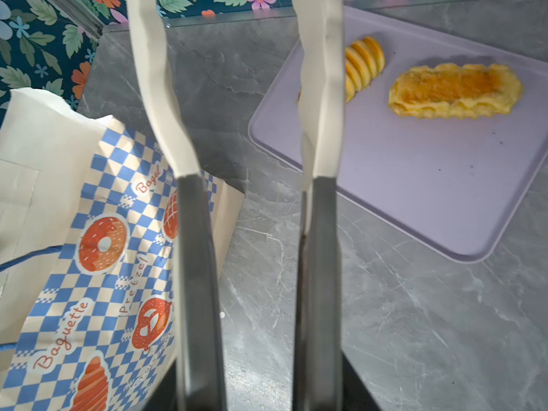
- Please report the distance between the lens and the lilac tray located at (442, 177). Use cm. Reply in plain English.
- From the viewpoint of this photo, the lilac tray located at (442, 177) is 38 cm away.
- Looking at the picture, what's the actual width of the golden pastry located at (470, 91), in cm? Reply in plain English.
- The estimated width of the golden pastry located at (470, 91) is 6 cm.
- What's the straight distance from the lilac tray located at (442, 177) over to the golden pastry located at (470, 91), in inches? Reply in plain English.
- The Euclidean distance from the lilac tray located at (442, 177) to the golden pastry located at (470, 91) measures 4 in.
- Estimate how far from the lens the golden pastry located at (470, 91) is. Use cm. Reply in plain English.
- The golden pastry located at (470, 91) appears at a camera distance of 35 cm.
